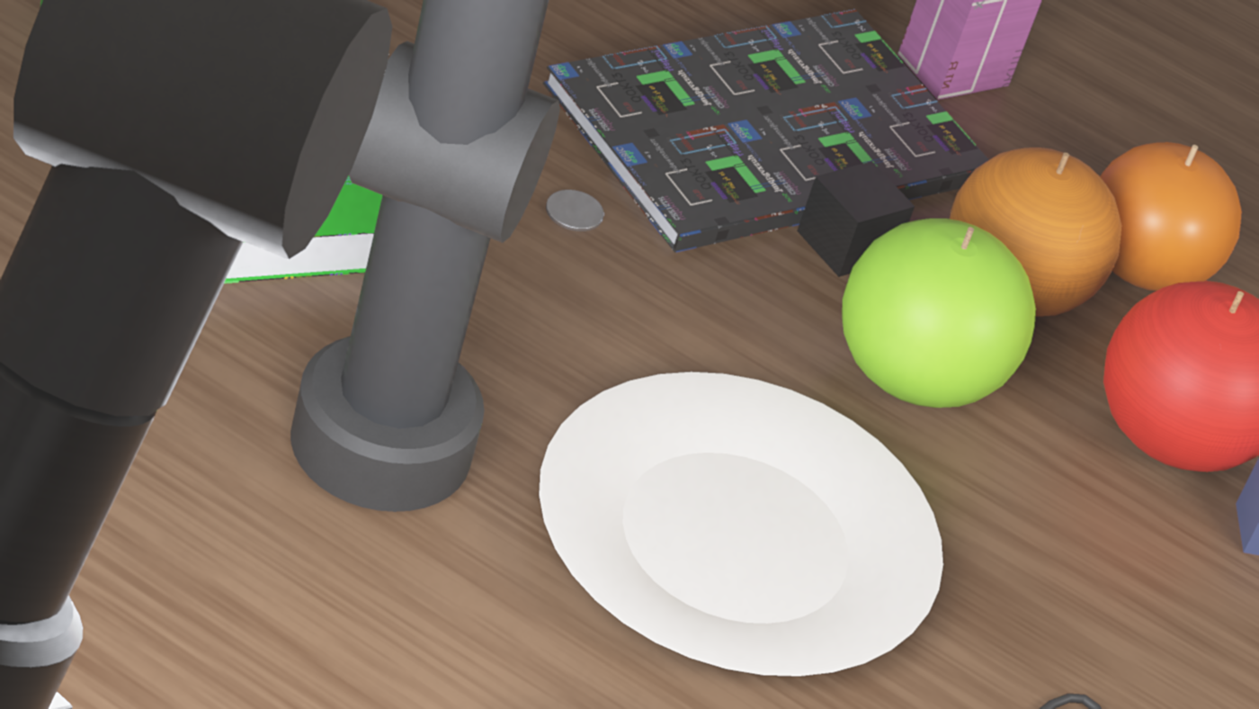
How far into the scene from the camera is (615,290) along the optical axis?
54.57 inches

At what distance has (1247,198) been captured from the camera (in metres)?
1.54

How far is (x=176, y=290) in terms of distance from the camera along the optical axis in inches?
26.19

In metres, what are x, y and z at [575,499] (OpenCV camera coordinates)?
(-0.022, 0.058, 1.269)

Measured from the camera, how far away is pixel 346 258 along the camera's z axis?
1.35m

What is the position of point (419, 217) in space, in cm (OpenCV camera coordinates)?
(-7.7, -5.0, 117.3)

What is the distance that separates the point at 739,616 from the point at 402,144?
0.24 meters

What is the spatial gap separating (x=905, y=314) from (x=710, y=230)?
12.5 centimetres

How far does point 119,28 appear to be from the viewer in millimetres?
641

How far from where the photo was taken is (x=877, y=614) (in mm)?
1260

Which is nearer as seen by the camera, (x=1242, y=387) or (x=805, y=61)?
(x=1242, y=387)

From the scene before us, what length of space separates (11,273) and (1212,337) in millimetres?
761

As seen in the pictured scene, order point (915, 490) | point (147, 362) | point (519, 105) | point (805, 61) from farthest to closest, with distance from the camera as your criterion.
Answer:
point (805, 61) → point (915, 490) → point (519, 105) → point (147, 362)

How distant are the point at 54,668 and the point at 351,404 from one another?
1.793 ft

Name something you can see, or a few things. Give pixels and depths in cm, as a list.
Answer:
- coin [575, 210]: 141.6 cm
- cube [851, 214]: 140.8 cm

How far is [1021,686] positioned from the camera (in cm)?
126.6

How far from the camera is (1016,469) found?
1360 millimetres

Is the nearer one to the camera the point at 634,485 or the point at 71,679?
the point at 71,679
